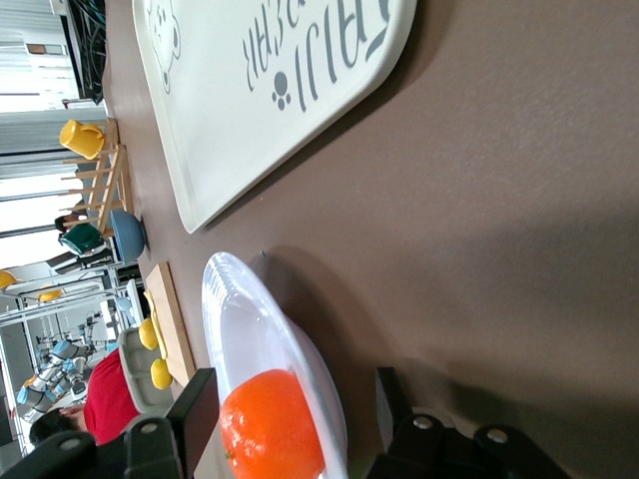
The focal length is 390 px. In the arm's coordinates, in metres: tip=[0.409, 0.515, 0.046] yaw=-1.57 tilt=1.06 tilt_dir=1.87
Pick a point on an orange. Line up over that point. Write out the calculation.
Orange: at (270, 434)
Where the gripper would land: (314, 374)
Gap right in the image ≈ -0.033 m
Gap up in the image ≈ -0.061 m
Image right, in the arm's axes = (cos(yaw), sin(yaw)) = (cos(-1.57), sin(-1.57)) = (0.001, -1.000)
Image up, in the arm's axes = (-sin(yaw), cos(yaw)) = (1.000, 0.001)
Move = gap right · image right + gap up · image up = -0.033 · (0.001, -1.000) + (-0.061) · (1.000, 0.001) = (-0.061, 0.033) m
New position = tip + move = (0.409, 0.515) + (-0.061, 0.033) = (0.348, 0.548) m
Length of the move = √((-0.061)² + 0.033²) = 0.069 m
Already lined up (within 0.02 m)? 0.069 ≥ 0.02, so no
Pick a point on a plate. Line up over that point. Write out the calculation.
Plate: at (254, 339)
Where the gripper would land: (314, 374)
Gap right in the image ≈ -0.127 m
Gap up in the image ≈ -0.067 m (measured parallel to the ground, though from here the point appears above the landing spot)
Image right, in the arm's axes = (cos(yaw), sin(yaw)) = (cos(-1.57), sin(-1.57)) = (0.001, -1.000)
Image up, in the arm's axes = (-sin(yaw), cos(yaw)) = (1.000, 0.001)
Move = gap right · image right + gap up · image up = -0.127 · (0.001, -1.000) + (-0.067) · (1.000, 0.001) = (-0.067, 0.127) m
New position = tip + move = (0.409, 0.515) + (-0.067, 0.127) = (0.342, 0.642) m
Length of the move = √((-0.067)² + 0.127²) = 0.144 m
Already lined up (within 0.02 m)? 0.144 ≥ 0.02, so no
